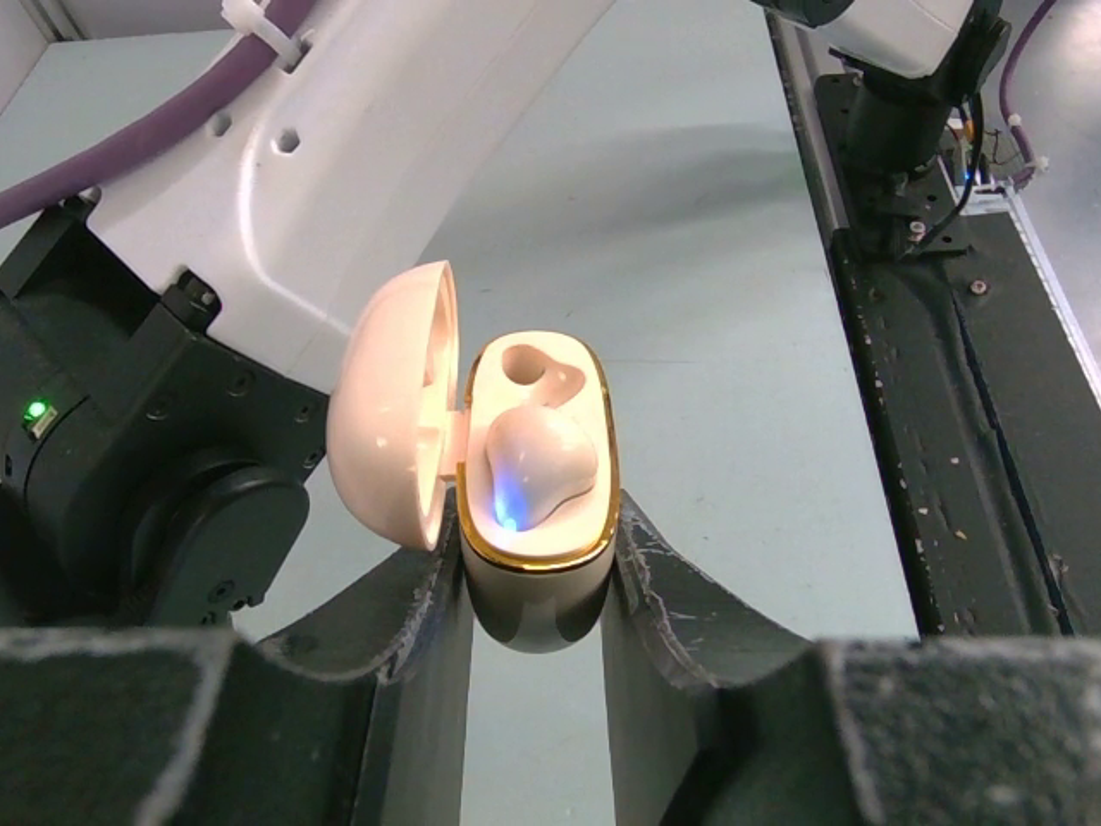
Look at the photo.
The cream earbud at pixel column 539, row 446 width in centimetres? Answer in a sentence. The real width of the cream earbud at pixel column 539, row 446 is roughly 1.5 centimeters.
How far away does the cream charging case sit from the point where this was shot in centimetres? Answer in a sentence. From the viewpoint of this photo, the cream charging case is 9.1 centimeters away.
